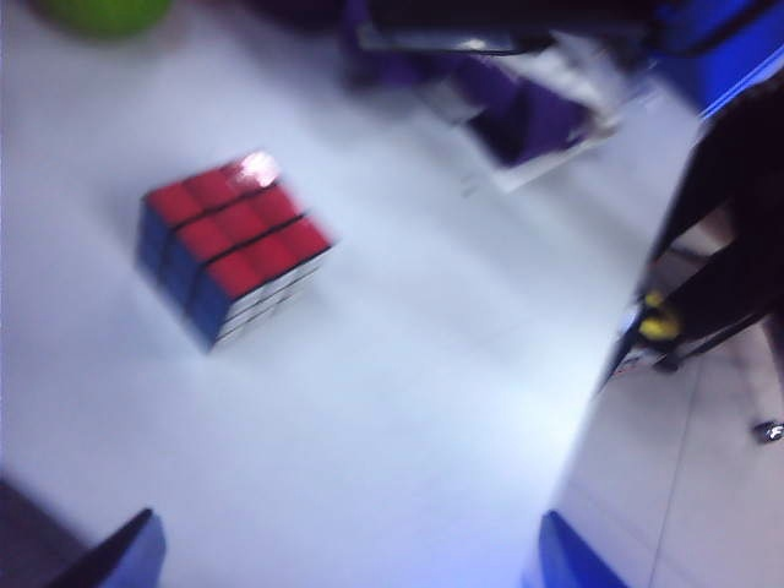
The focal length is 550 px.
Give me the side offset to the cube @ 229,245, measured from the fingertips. 62mm left.
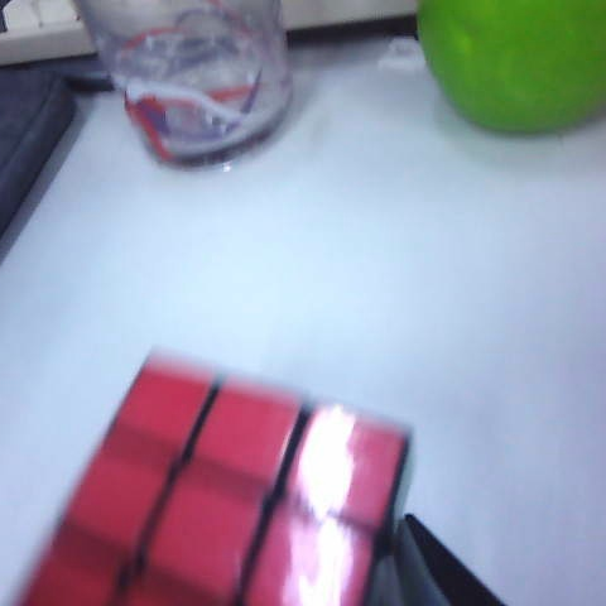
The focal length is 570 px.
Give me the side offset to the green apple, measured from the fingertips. 99mm right.
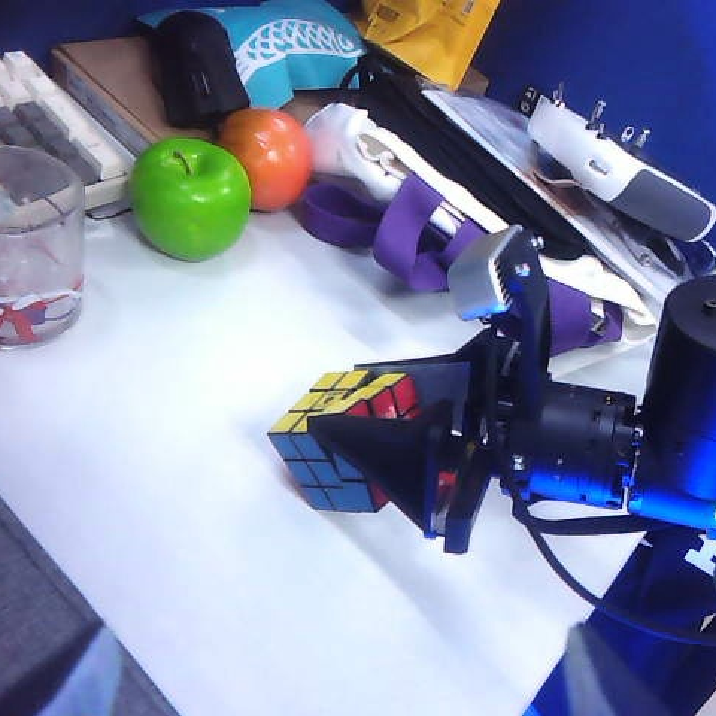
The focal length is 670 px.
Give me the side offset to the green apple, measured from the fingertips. 134mm left.
